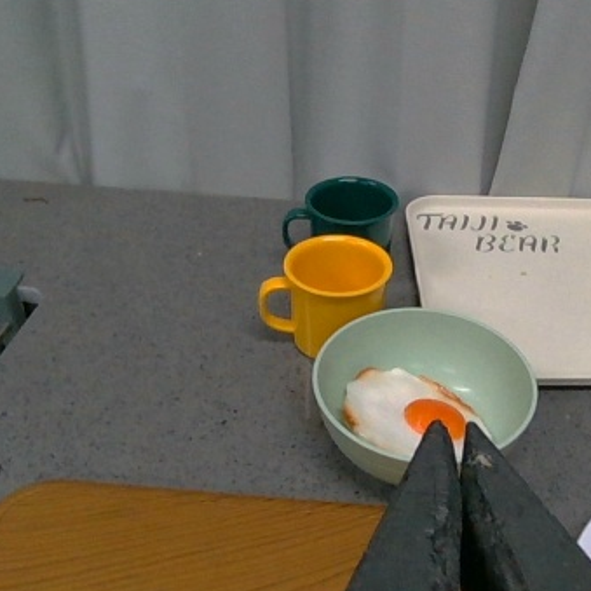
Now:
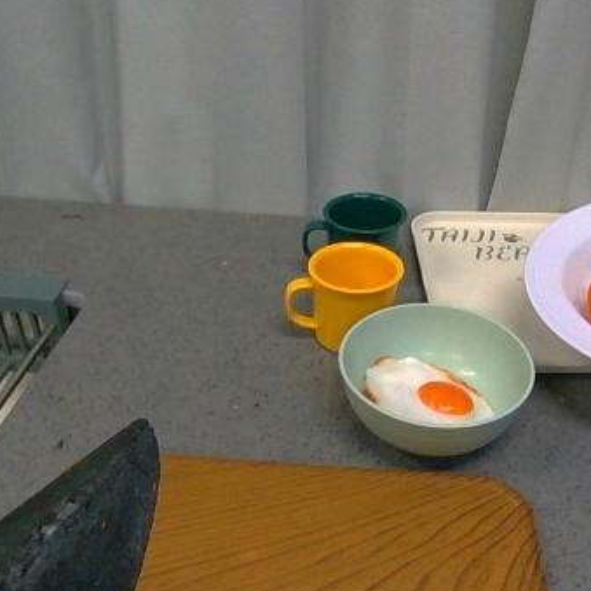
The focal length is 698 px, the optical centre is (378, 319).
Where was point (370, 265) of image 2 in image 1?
[354, 263]
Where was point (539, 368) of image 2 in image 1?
[543, 383]
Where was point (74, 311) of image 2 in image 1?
[30, 307]
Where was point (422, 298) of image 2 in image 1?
[414, 297]
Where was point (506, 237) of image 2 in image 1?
[510, 225]
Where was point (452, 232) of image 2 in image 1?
[450, 219]
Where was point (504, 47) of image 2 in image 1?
[510, 14]
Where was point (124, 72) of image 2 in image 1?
[87, 40]
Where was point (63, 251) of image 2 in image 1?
[22, 240]
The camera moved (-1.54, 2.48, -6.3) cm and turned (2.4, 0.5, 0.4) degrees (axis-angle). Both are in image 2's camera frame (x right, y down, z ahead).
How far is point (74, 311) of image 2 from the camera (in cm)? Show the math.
Match in image 1: (30, 307)
Lens distortion: small
Without the rotation = (30, 307) rotated by (-2.4, -0.5, -0.4) degrees = (22, 339)
Disparity in x = 22 − 74 = -52 px
Pixels from centre = 22 − 378 = -356 px
Depth = (focal length × move right − pixels from centre × move ahead) / disparity = (698 × (-1.54) − (-356) × (-6.3)) / (-52) = (-1074.92 − 2242.8) / (-52) = -3317.72 / (-52) = 63.8 cm
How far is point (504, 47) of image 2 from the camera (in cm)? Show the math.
Match in image 1: (510, 14)
Lens distortion: small
Without the rotation = (510, 14) rotated by (-2.4, -0.5, -0.4) degrees = (500, 48)
Disparity in x = 500 − 504 = -4 px, too small to triangulate
Depth ≈ 68.3 cm
